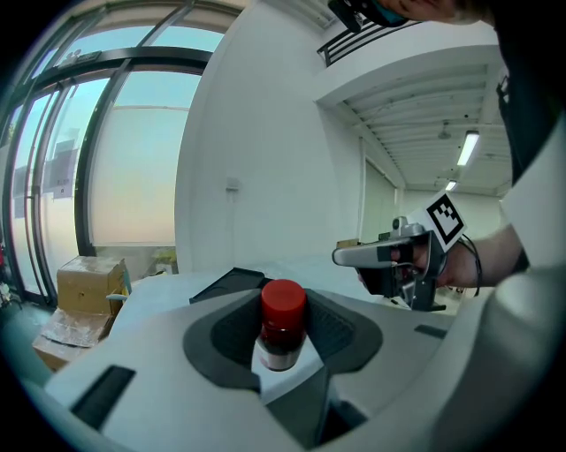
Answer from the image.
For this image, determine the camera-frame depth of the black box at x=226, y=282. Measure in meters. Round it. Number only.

0.42

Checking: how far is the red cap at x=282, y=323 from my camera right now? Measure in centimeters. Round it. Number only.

8

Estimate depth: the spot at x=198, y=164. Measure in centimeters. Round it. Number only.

72

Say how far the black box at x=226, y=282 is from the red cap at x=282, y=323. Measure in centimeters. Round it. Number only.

41

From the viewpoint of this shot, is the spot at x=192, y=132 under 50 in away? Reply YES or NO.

YES

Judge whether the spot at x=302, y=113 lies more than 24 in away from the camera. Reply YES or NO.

YES

